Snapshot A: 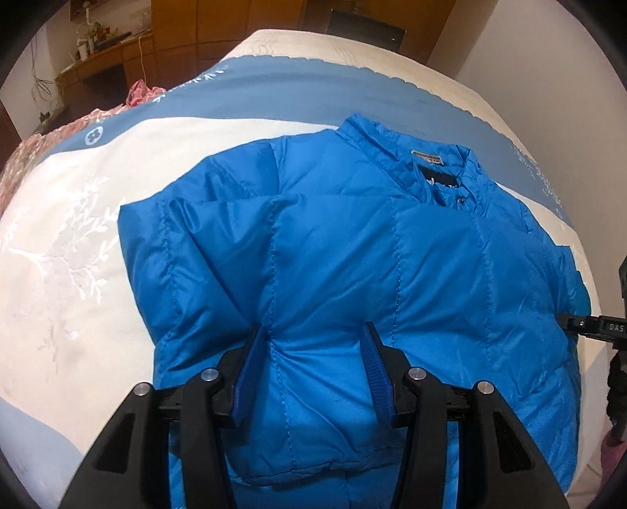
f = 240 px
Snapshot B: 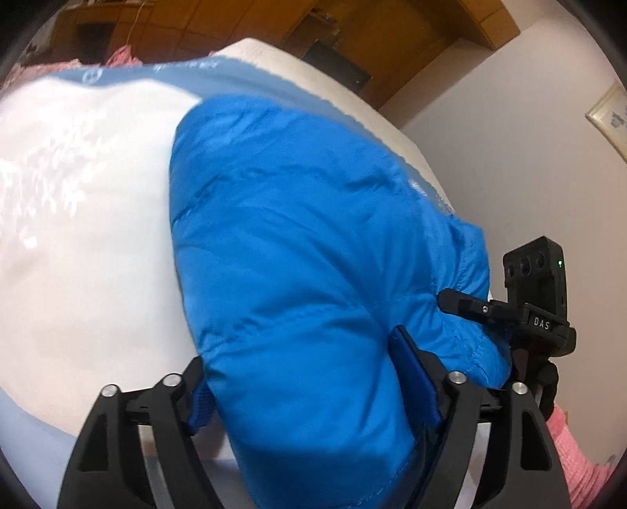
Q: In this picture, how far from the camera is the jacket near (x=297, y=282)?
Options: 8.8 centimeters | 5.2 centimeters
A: 8.8 centimeters
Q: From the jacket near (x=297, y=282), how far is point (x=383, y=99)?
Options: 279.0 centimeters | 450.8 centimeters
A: 279.0 centimeters
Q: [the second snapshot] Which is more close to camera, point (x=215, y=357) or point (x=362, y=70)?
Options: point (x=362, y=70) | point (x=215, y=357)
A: point (x=215, y=357)
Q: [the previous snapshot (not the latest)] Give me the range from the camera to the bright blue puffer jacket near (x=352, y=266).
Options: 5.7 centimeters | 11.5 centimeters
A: 11.5 centimeters
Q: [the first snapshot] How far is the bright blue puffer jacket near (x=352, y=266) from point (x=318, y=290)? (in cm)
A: 2.0 centimeters
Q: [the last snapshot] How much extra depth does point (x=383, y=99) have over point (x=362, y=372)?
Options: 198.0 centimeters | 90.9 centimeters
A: 198.0 centimeters
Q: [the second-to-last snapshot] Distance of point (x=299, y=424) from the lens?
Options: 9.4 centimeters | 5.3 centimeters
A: 9.4 centimeters
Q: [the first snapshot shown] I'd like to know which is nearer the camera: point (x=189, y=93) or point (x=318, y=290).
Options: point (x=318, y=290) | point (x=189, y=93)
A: point (x=318, y=290)
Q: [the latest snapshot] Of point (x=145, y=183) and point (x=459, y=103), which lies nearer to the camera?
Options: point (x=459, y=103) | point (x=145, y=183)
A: point (x=145, y=183)
